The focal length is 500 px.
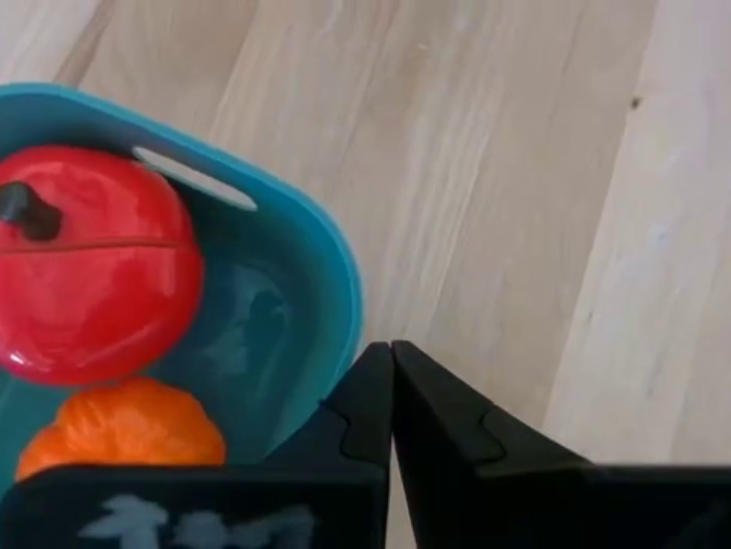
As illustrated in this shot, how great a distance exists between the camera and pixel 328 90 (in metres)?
0.182

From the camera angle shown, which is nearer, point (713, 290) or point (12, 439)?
point (12, 439)

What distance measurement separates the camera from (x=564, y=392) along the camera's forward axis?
179mm

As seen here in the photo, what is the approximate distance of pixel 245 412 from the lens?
0.534ft

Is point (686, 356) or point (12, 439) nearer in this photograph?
point (12, 439)

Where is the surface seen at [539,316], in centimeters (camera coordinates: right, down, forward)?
(6.3, 1.5, 18.1)

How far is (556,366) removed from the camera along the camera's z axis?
0.179 metres

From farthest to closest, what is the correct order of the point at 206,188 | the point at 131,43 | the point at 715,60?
the point at 715,60 → the point at 131,43 → the point at 206,188

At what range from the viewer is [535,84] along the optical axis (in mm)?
191

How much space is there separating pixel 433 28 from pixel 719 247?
137 mm

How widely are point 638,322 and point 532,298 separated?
4.1cm

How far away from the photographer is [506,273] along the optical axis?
181 millimetres

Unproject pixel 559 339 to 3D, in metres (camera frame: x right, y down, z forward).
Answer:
(0.070, 0.023, 0.180)

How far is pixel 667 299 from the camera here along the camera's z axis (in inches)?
7.37

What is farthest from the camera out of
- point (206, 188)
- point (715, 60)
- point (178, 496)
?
point (715, 60)

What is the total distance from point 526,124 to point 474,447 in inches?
6.19

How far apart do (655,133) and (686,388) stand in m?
0.097

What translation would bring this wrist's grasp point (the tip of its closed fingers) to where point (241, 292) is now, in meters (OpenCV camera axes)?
(-0.047, -0.013, 0.056)

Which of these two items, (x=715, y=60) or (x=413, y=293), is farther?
(x=715, y=60)

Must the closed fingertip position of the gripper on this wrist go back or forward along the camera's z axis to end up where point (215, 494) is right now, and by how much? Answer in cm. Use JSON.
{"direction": "back", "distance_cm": 7.7}

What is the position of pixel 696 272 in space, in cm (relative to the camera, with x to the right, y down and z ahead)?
(12.4, -0.1, 19.0)

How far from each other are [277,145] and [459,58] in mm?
77

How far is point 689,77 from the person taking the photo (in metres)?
0.200

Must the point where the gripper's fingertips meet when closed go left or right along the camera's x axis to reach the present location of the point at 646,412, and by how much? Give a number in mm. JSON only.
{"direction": "right", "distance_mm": 97}

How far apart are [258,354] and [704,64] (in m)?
0.207

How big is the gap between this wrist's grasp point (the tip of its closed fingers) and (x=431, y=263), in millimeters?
75

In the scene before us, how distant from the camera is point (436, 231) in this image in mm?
180
